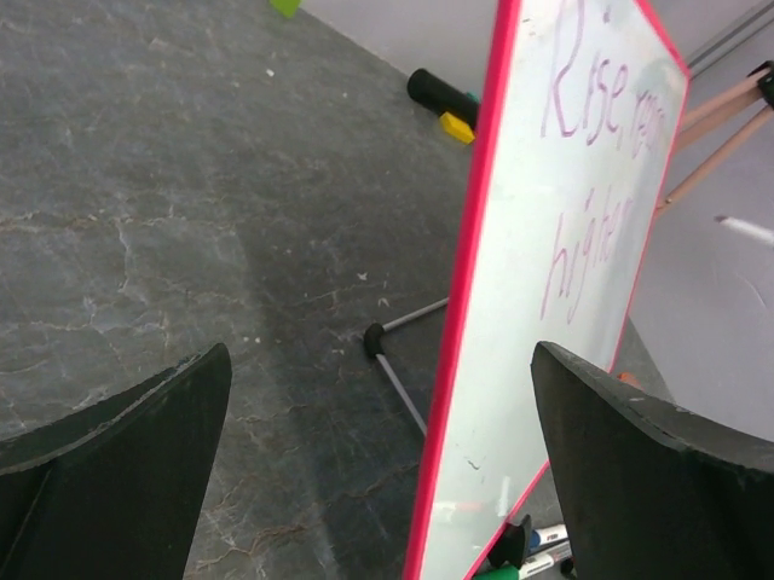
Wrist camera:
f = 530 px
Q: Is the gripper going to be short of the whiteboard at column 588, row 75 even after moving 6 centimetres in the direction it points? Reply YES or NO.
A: YES
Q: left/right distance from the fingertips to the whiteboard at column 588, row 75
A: 8.6 centimetres to the right
